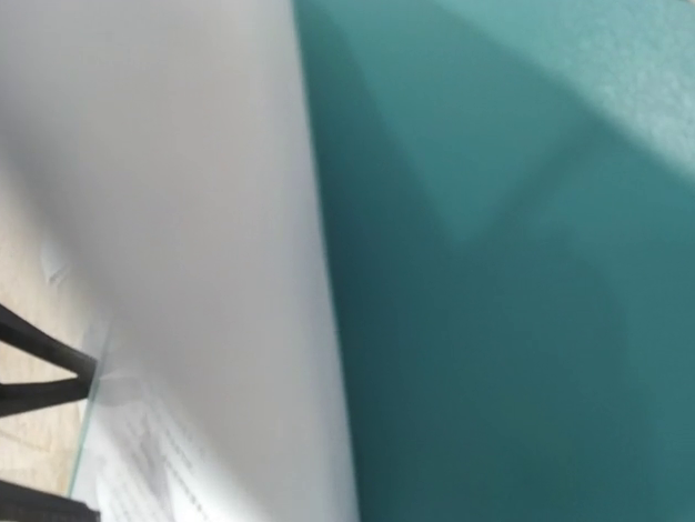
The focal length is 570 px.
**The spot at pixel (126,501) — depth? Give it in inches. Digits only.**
9.3

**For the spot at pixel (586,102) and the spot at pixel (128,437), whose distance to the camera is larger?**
spot at pixel (128,437)

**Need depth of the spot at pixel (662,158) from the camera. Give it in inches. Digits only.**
4.2

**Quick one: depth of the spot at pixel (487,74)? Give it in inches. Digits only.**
5.5

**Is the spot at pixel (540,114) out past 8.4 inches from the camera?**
No

